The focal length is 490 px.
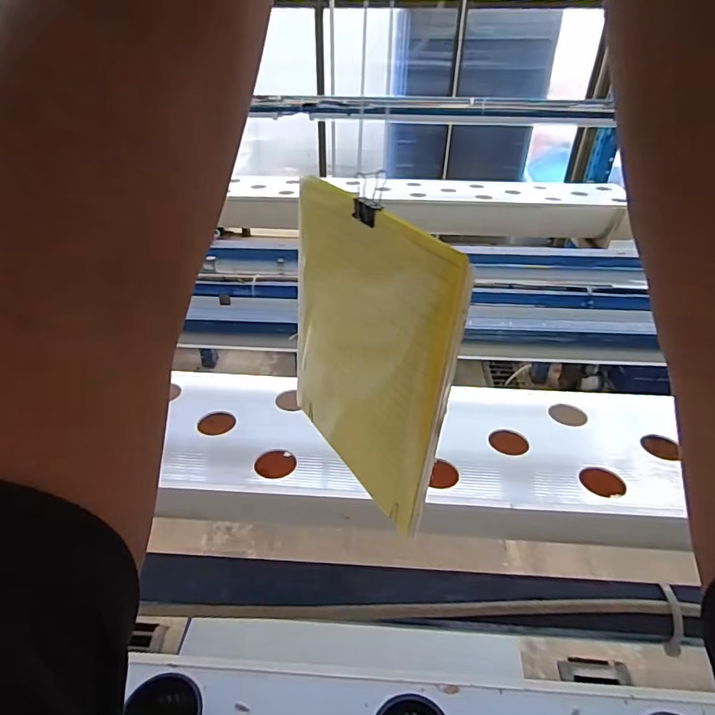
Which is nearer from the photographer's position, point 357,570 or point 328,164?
point 357,570

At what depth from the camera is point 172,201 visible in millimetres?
156

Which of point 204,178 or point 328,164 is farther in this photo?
point 328,164

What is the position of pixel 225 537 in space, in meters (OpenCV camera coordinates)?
(-0.505, 0.687, 1.849)

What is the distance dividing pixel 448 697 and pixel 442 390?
0.389 meters

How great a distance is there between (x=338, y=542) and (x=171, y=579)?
1.625 metres

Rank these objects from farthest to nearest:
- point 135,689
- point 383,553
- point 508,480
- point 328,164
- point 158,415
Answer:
point 328,164, point 383,553, point 508,480, point 135,689, point 158,415

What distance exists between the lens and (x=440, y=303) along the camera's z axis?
0.996ft

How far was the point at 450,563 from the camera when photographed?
5.900 feet

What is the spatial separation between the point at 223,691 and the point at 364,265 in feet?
1.558

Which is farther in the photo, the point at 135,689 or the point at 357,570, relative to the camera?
the point at 135,689

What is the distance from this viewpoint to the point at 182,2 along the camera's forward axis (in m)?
0.146

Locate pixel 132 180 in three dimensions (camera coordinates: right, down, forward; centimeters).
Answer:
(-6.6, -5.2, 14.3)

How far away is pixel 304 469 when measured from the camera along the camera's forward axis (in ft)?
2.475

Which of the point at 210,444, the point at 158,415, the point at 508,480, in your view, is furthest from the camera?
the point at 210,444

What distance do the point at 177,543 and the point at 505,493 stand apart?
1.483 m

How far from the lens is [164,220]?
155mm

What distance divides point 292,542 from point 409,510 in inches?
63.28

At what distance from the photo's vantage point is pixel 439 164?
2757 millimetres

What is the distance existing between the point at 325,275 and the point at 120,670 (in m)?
0.329

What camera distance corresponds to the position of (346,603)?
0.312m

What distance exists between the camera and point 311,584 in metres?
0.314

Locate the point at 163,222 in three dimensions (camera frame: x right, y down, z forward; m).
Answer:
(-0.061, -0.043, 0.155)
